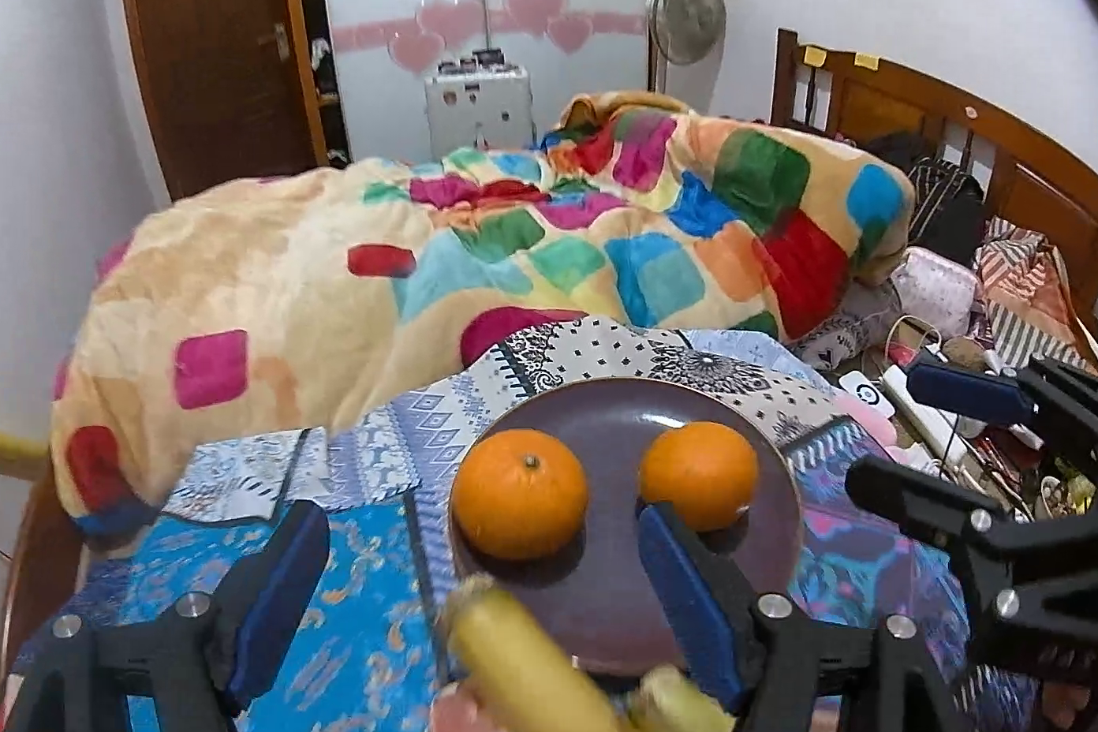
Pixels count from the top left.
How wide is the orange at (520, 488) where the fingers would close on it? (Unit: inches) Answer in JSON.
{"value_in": 2.5}
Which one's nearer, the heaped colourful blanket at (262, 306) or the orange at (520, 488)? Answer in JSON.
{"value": "orange"}
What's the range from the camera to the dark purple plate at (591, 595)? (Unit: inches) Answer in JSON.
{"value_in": 8.7}
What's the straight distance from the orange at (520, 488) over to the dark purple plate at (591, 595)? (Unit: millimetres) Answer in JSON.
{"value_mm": 69}
